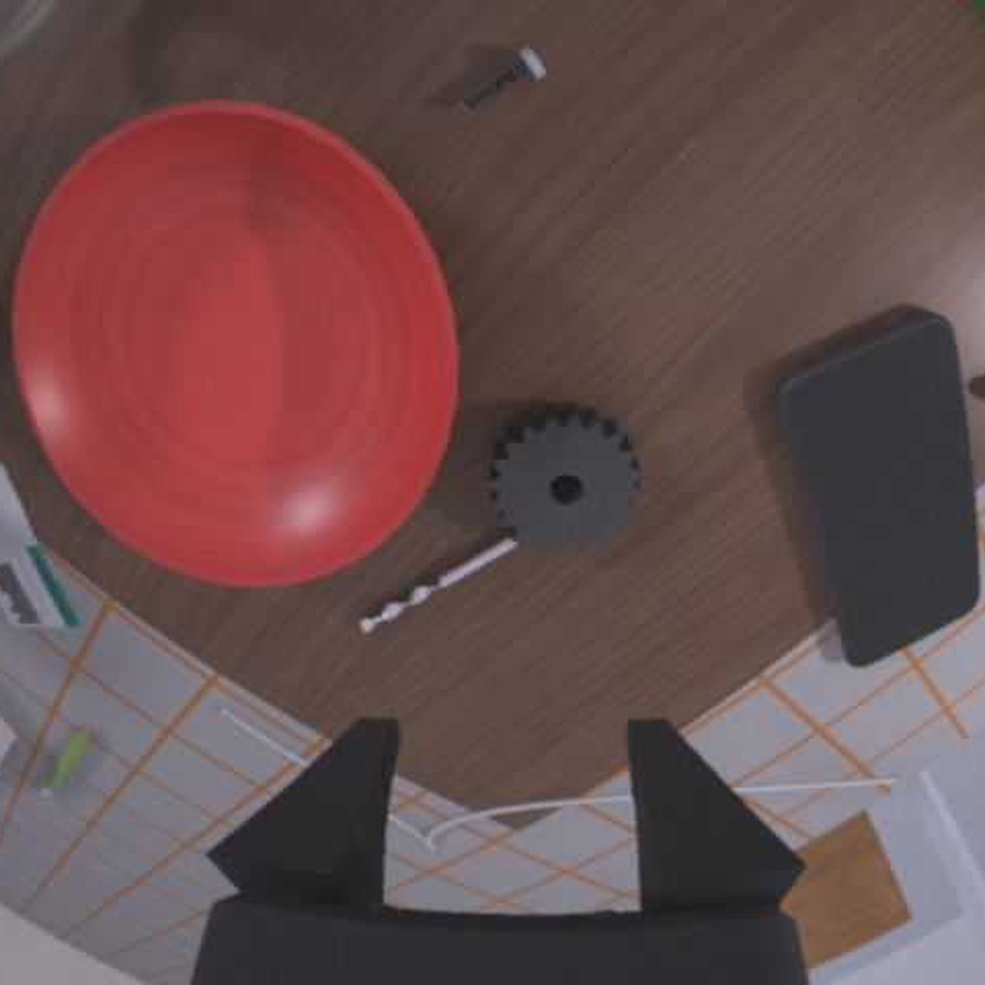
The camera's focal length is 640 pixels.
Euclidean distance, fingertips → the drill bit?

approx. 96 millimetres

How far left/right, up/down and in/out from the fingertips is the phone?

right 133 millimetres / up 8 millimetres / forward 93 millimetres

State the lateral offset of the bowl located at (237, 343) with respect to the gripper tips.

left 89 millimetres

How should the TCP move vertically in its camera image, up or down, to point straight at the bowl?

up

